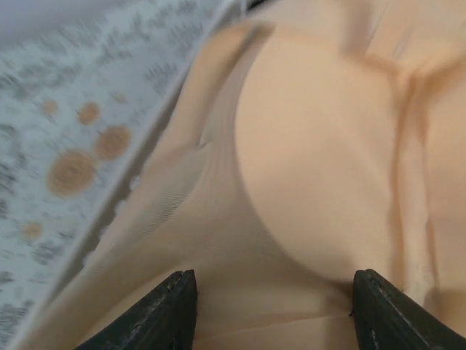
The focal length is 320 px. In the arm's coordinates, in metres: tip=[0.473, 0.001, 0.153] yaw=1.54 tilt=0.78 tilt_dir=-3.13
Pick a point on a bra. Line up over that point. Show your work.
Bra: at (321, 160)
Spot straight below the gripper: (273, 288)
Offset right in the image ≈ 0.017 m
Offset up in the image ≈ 0.039 m
Image right, in the arm's axes = (cos(yaw), sin(yaw)) = (cos(1.54), sin(1.54)) = (0.031, 1.000)
Image up, in the arm's axes = (-sin(yaw), cos(yaw)) = (-1.000, 0.031)
Move = offset right * image right + offset up * image up = 0.017 * (0.031, 1.000) + 0.039 * (-1.000, 0.031) = (-0.038, 0.018) m
New position = tip + move = (0.473, 0.001) + (-0.038, 0.018) = (0.435, 0.019) m
Length of the move = sqrt((-0.038)^2 + 0.018^2) = 0.042 m
Lined up before moving (within 0.02 m)? 0.042 >= 0.02, so no
